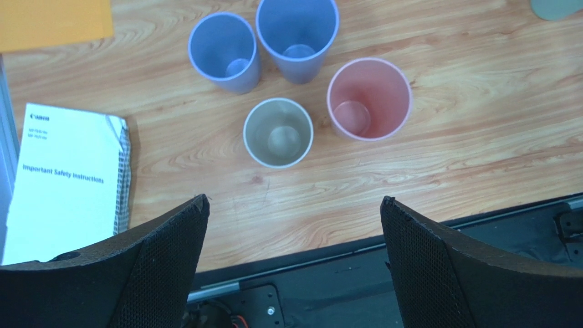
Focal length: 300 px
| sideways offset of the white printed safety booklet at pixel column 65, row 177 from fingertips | Left 345 mm |
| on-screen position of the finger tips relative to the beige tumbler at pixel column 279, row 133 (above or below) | Below |
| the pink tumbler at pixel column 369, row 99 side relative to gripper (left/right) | Right |
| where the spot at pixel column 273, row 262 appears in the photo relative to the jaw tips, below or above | Below |
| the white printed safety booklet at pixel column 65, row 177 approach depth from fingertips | 183 mm |
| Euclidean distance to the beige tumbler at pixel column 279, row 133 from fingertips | 295 mm |
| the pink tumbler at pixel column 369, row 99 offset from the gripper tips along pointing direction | 246 mm |
